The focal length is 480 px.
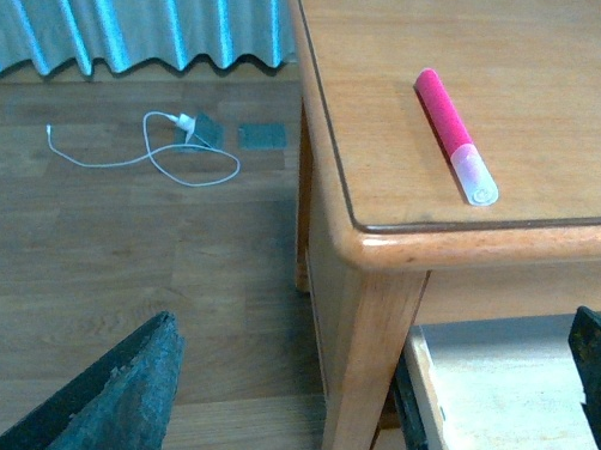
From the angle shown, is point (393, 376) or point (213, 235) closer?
point (393, 376)

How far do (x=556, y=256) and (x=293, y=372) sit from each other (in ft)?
1.902

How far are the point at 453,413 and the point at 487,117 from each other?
23.0cm

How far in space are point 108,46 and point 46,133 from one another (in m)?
0.347

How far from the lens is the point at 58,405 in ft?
0.238

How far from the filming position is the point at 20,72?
60.14 inches

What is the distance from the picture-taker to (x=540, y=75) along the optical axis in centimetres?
39.3

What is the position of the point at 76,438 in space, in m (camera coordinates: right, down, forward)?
(-0.032, 0.030, 0.068)

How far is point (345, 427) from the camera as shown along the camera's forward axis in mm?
407

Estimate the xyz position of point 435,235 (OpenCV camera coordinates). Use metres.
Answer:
(0.069, 0.005, 0.243)

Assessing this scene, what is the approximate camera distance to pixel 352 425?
0.406 meters

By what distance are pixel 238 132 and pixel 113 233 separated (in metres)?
0.480

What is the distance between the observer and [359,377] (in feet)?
1.134

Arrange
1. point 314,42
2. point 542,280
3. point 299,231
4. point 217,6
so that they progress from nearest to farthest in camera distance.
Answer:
point 542,280, point 314,42, point 299,231, point 217,6

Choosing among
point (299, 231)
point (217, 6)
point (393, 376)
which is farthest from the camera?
point (217, 6)

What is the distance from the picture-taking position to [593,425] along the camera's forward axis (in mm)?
89

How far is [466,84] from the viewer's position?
1.219 feet

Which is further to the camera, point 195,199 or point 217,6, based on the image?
point 217,6

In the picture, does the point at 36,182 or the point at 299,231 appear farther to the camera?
the point at 36,182

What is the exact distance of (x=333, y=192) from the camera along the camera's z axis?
0.269 m

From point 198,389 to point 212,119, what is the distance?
0.855 m

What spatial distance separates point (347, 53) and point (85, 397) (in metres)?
0.384

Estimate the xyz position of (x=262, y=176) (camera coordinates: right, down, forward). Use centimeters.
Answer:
(-9.1, -11.8, 117.6)
